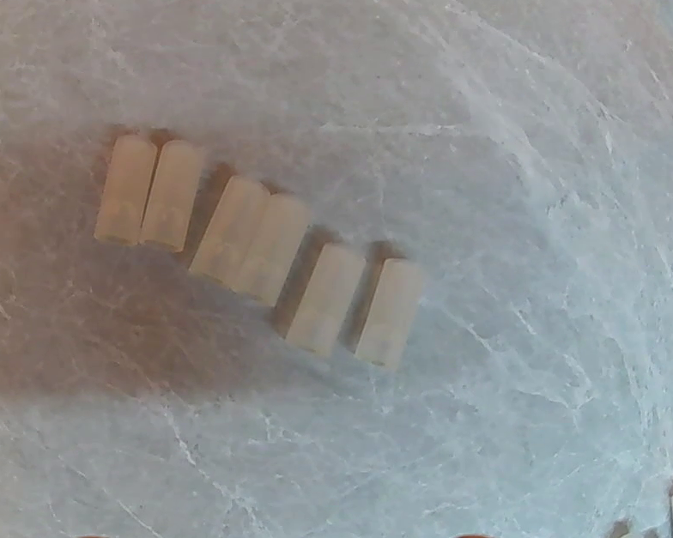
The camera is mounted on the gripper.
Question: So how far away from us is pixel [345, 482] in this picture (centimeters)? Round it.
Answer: Close to 19 centimeters.

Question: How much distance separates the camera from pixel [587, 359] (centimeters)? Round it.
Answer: 22 centimeters from the camera.

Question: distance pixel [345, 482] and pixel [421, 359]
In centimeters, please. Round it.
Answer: 5 centimeters or so.

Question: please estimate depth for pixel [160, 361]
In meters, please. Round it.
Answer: I'd say 0.18 meters.

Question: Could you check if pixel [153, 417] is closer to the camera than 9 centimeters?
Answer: no

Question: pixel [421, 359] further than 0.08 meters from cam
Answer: yes

